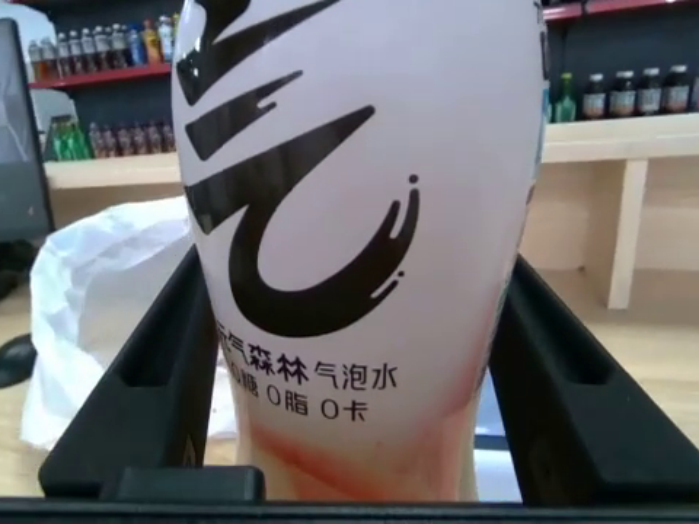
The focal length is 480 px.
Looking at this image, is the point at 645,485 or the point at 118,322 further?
the point at 118,322

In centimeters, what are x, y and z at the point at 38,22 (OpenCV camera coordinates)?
(-143.6, -110.8, 208.0)

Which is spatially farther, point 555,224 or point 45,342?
point 555,224

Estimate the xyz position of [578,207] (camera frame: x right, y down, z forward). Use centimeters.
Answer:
(27.0, -6.5, 58.4)

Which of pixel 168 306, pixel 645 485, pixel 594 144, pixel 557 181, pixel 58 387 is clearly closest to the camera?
pixel 645 485

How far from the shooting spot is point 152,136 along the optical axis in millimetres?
2084

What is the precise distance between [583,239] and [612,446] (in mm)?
582

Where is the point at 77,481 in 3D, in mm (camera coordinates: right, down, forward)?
(-37, 30, 62)

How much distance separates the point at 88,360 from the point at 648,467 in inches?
18.46

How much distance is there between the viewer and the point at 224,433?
1.180ft

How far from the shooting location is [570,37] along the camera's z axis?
1820 millimetres

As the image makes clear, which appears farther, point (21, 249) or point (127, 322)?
point (21, 249)

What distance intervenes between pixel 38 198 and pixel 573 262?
0.703m

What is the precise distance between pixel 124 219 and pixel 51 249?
80 millimetres

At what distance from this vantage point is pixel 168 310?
0.094 meters

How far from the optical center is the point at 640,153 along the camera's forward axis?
0.459 metres

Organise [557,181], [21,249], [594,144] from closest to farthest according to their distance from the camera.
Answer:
[594,144] < [557,181] < [21,249]

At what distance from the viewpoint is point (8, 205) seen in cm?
60.8

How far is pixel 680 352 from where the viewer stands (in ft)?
1.457

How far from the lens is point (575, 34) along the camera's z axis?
1.811 meters

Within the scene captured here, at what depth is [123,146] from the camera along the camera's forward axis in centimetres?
210.5

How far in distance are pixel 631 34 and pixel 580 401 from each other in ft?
6.982

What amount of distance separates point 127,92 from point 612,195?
2.141m
